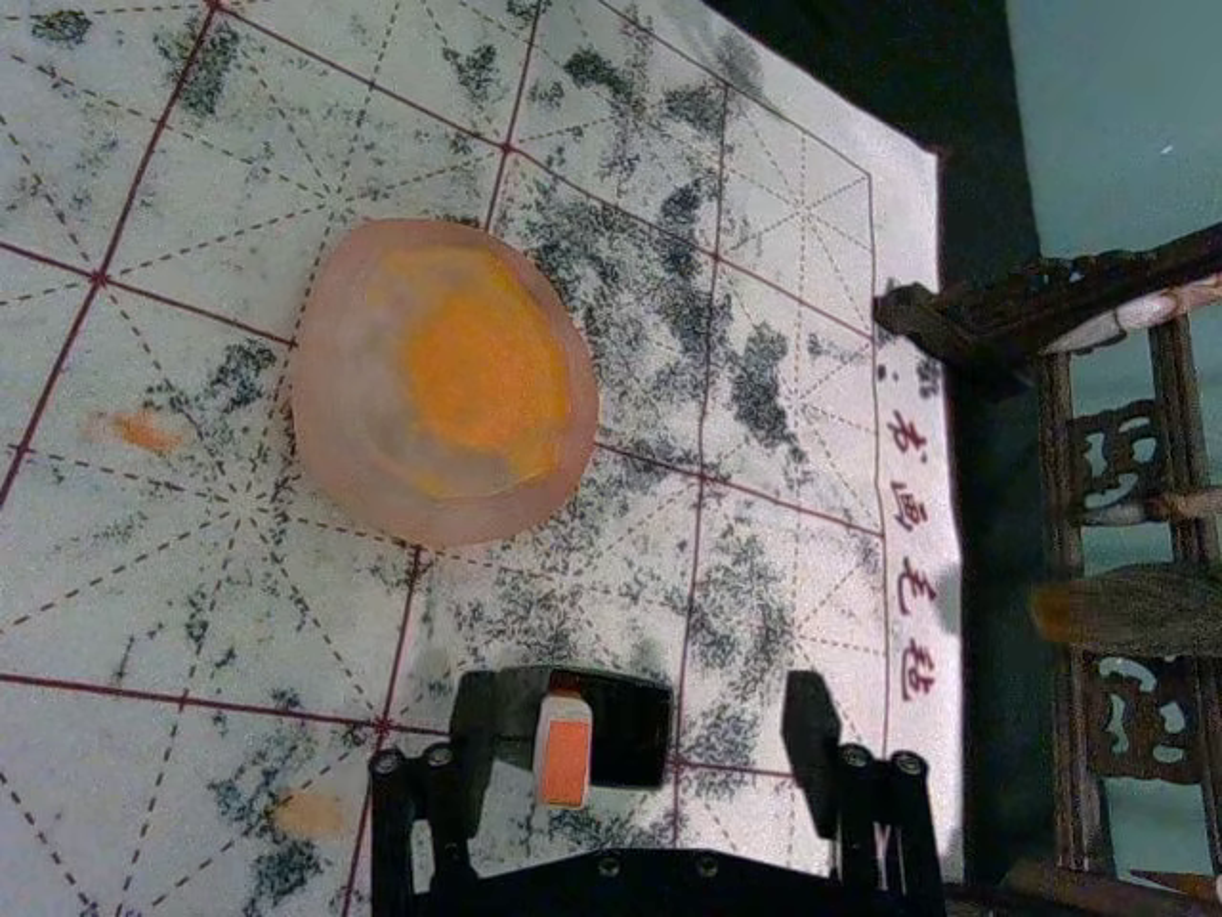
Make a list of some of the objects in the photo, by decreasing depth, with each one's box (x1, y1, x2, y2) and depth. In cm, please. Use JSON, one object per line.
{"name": "calligraphy brush", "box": [1077, 487, 1222, 527], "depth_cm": 25.4}
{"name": "calligraphy brush", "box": [1031, 562, 1222, 655], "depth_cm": 23.6}
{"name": "pink translucent bowl", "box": [292, 220, 598, 546], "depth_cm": 20.8}
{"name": "white calligraphy felt mat", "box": [0, 0, 962, 915], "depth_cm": 18.7}

